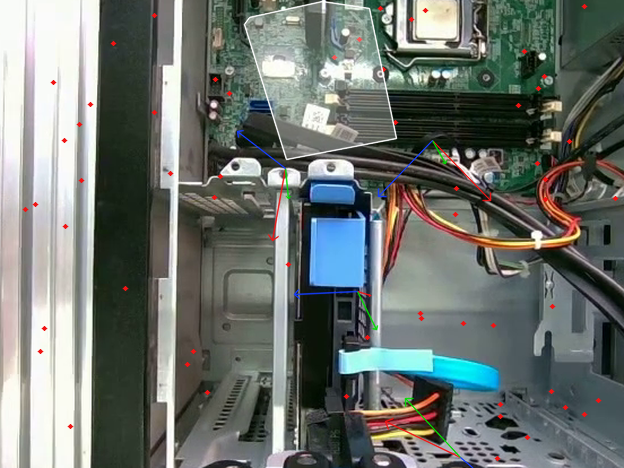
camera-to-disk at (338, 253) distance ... 16.9 cm
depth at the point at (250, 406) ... 24.4 cm
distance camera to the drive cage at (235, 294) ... 32.0 cm
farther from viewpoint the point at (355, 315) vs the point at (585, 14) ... the point at (585, 14)
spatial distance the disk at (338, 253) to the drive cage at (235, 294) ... 16.8 cm
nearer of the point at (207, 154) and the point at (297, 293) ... the point at (297, 293)
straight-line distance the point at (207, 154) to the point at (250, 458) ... 19.5 cm
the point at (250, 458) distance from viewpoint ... 18.3 cm
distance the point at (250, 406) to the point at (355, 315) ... 10.7 cm
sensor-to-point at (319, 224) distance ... 17.0 cm
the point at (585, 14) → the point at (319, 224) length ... 26.9 cm
